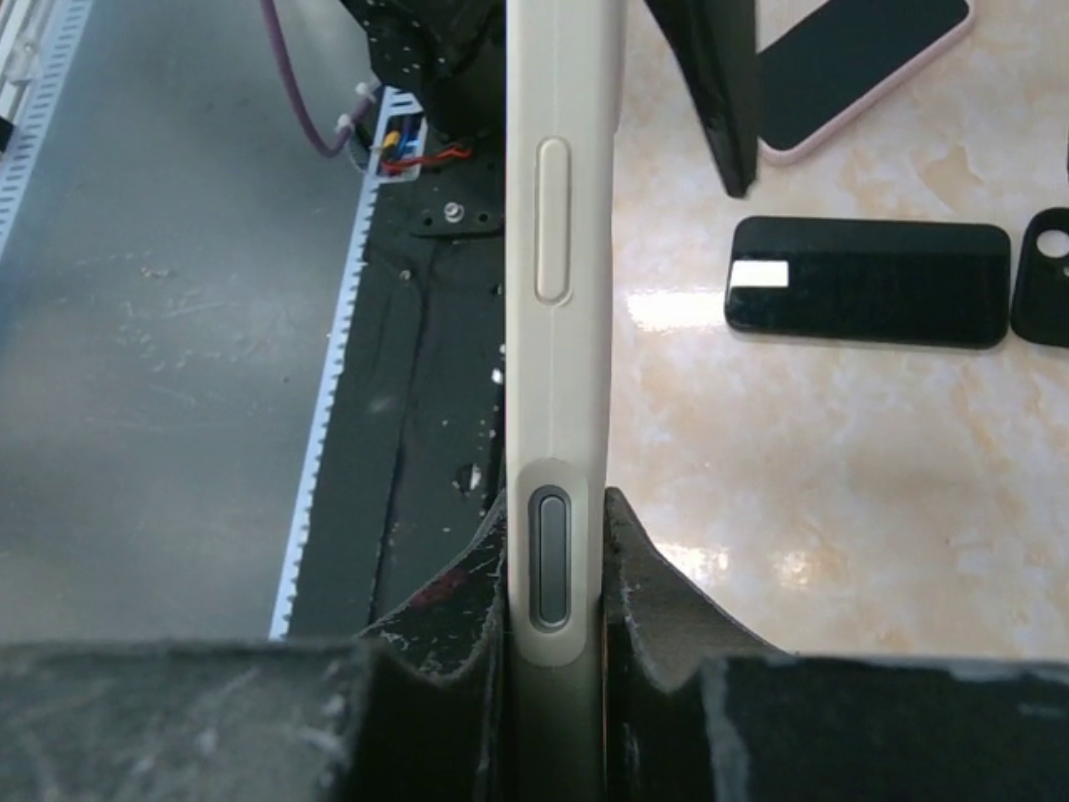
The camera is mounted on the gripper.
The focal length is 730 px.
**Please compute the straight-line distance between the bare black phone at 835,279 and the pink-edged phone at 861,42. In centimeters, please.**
16.0 cm.

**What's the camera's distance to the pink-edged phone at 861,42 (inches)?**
17.3 in.

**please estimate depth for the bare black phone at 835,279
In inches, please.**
15.9 in.

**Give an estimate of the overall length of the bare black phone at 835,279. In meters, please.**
0.146 m.

